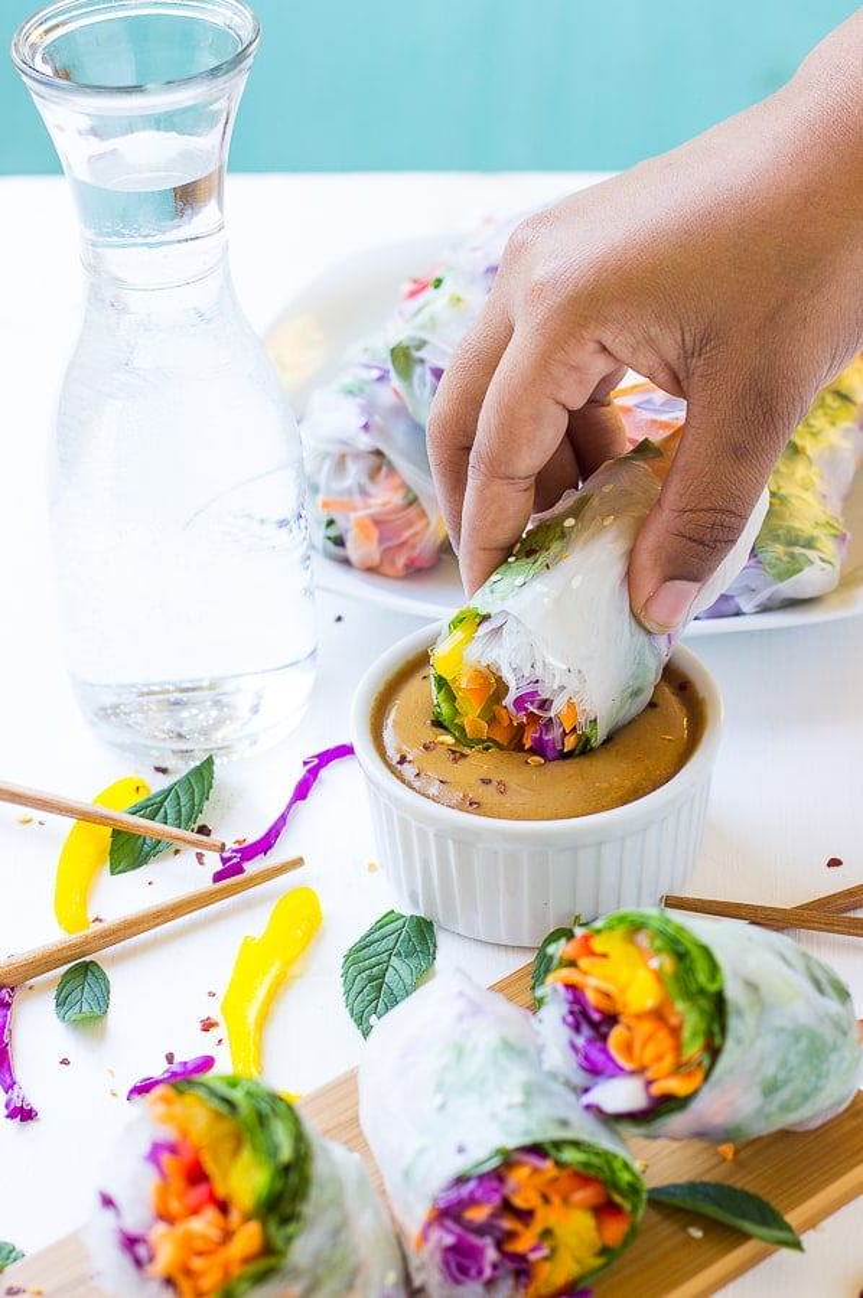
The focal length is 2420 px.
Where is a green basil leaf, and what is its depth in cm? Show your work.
Position in the image: (730, 1209)
Edge pixels: (655, 1186), (801, 1241)
Size in pixels = √((801 - 655)² + (1241 - 1186)²) = 156 px
Actual size ≈ 3.3 cm
Depth = focal length × actual size / size in pixels = 2420 × 3.3 / 156 = 51.2 cm
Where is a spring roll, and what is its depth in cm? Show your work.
Position in the image: (566, 622)
Edge pixels: (479, 743), (676, 440)
Size in pixels = √((676 - 479)² + (743 - 440)²) = 361 px
Actual size ≈ 9.0 cm
Depth = focal length × actual size / size in pixels = 2420 × 9.0 / 361 = 60.3 cm
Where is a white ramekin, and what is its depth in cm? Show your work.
Position in the image: (531, 851)
Edge pixels: (375, 831), (699, 840)
Size in pixels = √((699 - 375)² + (840 - 831)²) = 324 px
Actual size ≈ 8.0 cm
Depth = focal length × actual size / size in pixels = 2420 × 8.0 / 324 = 59.8 cm
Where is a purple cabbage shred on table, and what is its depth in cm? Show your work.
Position in the image: (277, 825)
Edge pixels: (220, 881), (342, 744)
Size in pixels = √((342 - 220)² + (881 - 744)²) = 183 px
Actual size ≈ 4.9 cm
Depth = focal length × actual size / size in pixels = 2420 × 4.9 / 183 = 64.8 cm
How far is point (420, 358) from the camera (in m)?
0.738
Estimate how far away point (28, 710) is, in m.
0.709
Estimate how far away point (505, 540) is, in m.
0.627
